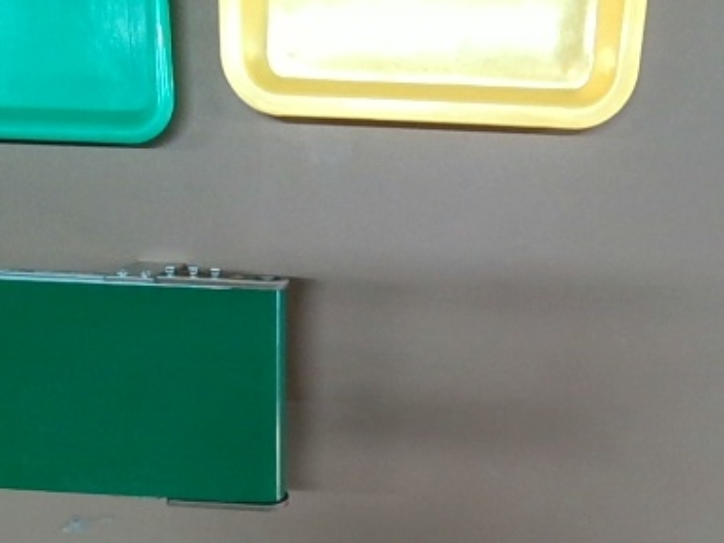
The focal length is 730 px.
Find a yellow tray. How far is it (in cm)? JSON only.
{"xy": [472, 17], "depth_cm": 47.4}
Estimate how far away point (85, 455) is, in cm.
49.1
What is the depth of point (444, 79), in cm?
48.6
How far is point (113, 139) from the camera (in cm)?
47.9
